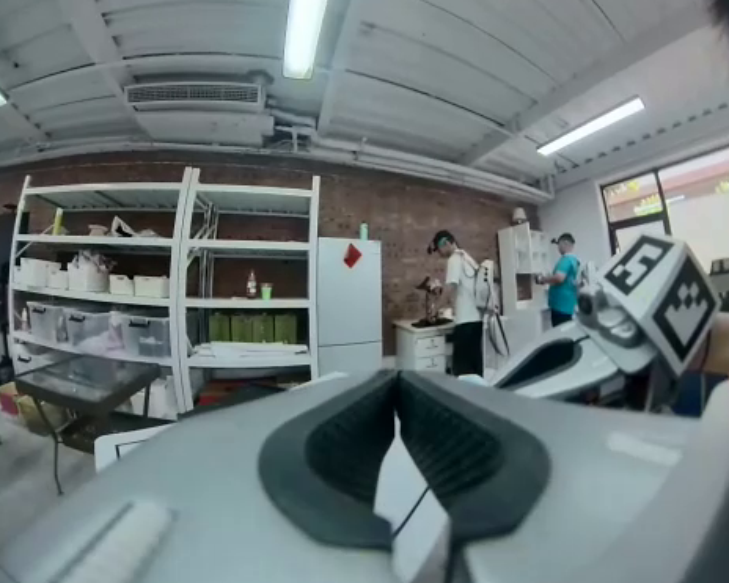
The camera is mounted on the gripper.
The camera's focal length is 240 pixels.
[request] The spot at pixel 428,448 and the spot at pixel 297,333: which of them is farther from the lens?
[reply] the spot at pixel 297,333
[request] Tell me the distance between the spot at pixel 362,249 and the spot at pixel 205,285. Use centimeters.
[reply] roughly 156 cm
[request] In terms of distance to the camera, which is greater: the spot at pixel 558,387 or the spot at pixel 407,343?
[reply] the spot at pixel 407,343
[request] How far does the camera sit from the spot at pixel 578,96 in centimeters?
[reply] roughly 116 cm
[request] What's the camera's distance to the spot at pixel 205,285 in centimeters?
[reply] roughly 211 cm
